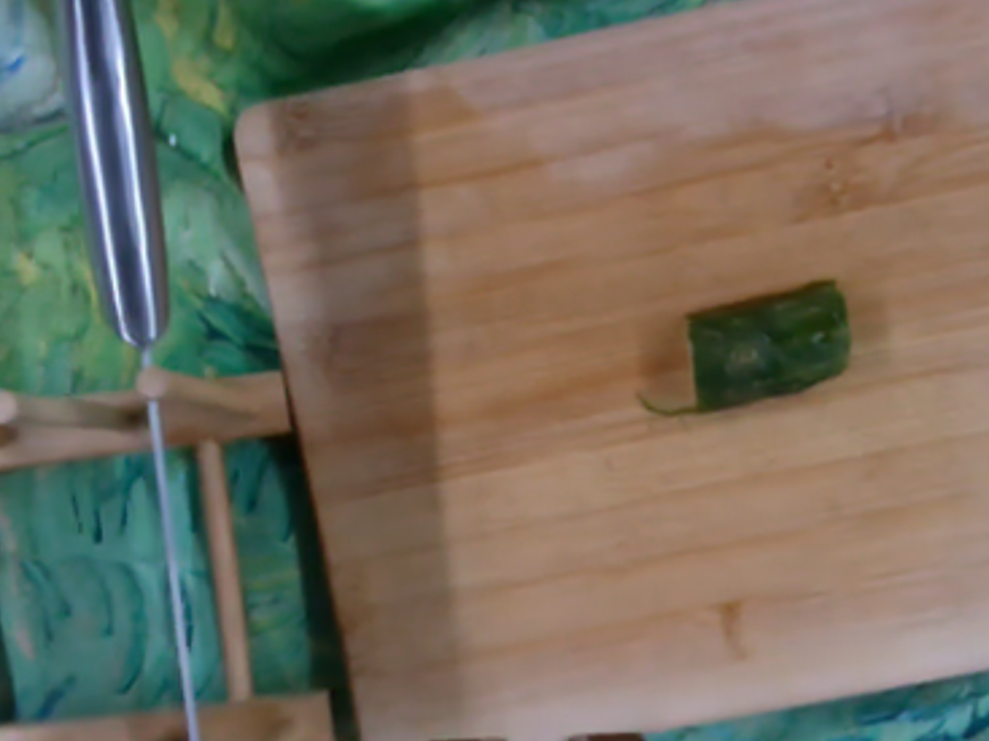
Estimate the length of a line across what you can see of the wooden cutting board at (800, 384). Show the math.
Physical size ≈ 23.5 cm
Edge pixels: (722, 5), (864, 689)
Size in pixels = sqrt((864 - 722)^2 + (689 - 5)^2) = 699 px
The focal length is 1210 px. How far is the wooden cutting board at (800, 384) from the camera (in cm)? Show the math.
Distance from the camera = focal length * physical size / size in pixels = 1210 * 23.5 / 699 = 40.7 cm
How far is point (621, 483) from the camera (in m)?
0.412
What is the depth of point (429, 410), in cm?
41.5
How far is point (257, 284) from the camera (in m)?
0.435
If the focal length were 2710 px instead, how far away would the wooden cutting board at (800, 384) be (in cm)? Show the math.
Distance from the camera = focal length * physical size / size in pixels = 2710 * 23.5 / 699 = 91.1 cm
